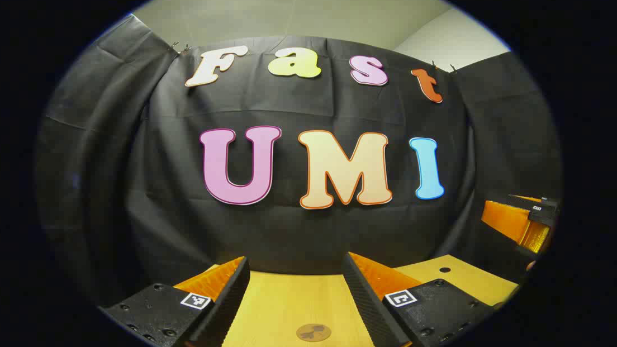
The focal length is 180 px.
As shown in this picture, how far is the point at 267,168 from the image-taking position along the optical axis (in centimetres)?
59.1

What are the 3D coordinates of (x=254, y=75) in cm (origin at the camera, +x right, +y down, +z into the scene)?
(-21.1, -45.9, 60.7)

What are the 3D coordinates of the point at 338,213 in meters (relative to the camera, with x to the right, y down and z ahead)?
(0.107, 0.160, 0.611)

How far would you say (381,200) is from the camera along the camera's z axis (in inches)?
24.58

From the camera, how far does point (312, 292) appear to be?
47.5cm

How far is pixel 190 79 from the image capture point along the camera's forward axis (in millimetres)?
566

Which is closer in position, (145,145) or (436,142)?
(145,145)

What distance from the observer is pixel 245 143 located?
592 mm

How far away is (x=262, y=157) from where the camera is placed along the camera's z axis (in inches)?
23.29

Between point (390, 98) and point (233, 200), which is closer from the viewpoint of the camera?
point (233, 200)

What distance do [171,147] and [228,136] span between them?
0.829 ft

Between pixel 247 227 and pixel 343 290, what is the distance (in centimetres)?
42.8

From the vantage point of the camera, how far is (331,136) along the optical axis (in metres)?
0.626

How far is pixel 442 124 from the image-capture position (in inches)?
26.65

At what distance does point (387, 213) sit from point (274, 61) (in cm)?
84.0

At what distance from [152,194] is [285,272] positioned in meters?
0.641

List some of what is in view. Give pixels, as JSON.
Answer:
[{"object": "coaster", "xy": [314, 332]}]
